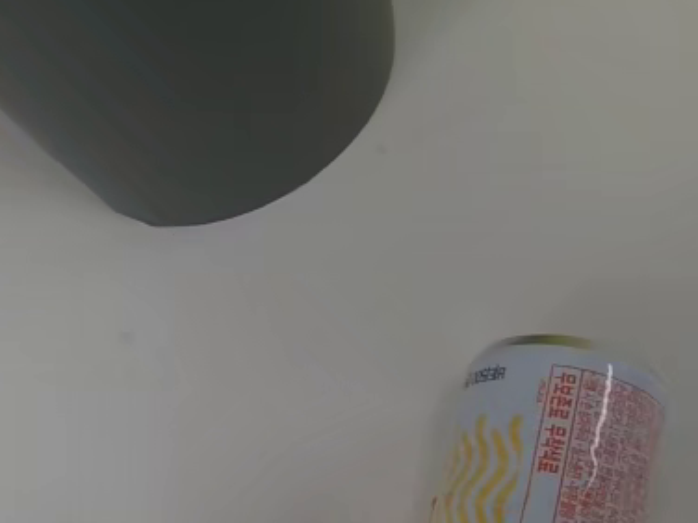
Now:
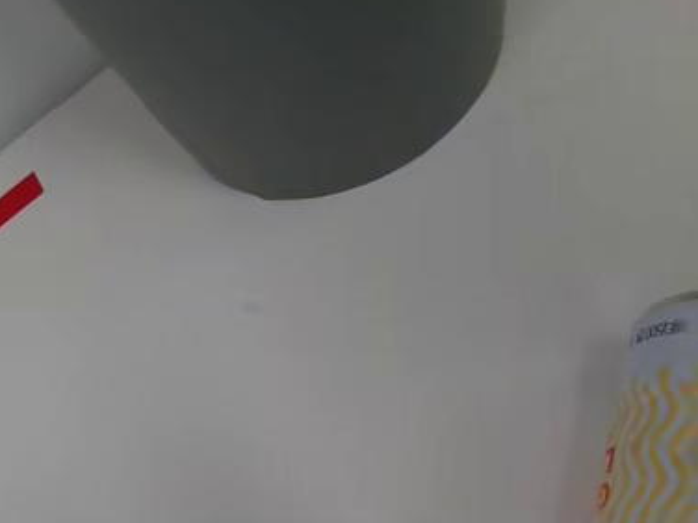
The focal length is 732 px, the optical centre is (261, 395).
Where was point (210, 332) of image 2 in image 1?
[84, 362]
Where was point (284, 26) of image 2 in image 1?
[122, 54]
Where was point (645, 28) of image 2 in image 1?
[527, 59]
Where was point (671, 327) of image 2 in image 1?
[492, 373]
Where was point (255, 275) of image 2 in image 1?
[132, 304]
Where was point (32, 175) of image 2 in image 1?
out of view
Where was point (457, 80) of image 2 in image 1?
[332, 109]
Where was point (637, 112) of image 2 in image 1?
[513, 144]
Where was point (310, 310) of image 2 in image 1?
[181, 341]
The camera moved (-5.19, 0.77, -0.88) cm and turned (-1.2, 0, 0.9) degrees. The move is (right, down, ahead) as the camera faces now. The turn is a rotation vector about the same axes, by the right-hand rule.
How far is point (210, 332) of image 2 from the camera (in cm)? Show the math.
Match in image 1: (84, 362)
Lens distortion: small
Without the rotation = (84, 362) rotated by (1.2, 0, -0.9) degrees = (83, 349)
Disparity in x = 83 − 210 = -127 px
Pixels from centre = 83 − 261 = -178 px
Depth = (focal length × move right − pixels from centre × move ahead) ÷ disparity = (732 × (-5.19) − (-178) × (-0.88)) ÷ (-127) = (-3799.08 − 156.64) ÷ (-127) = -3955.72 ÷ (-127) = 31.1 cm
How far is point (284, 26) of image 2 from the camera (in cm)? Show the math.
Match in image 1: (122, 54)
Lens distortion: small
Without the rotation = (122, 54) rotated by (1.2, 0, -0.9) degrees = (115, 37)
Disparity in x = 115 − 284 = -169 px
Pixels from centre = 115 − 261 = -146 px
Depth = (focal length × move right − pixels from centre × move ahead) ÷ disparity = (732 × (-5.19) − (-146) × (-0.88)) ÷ (-169) = (-3799.08 − 128.48) ÷ (-169) = -3927.56 ÷ (-169) = 23.2 cm
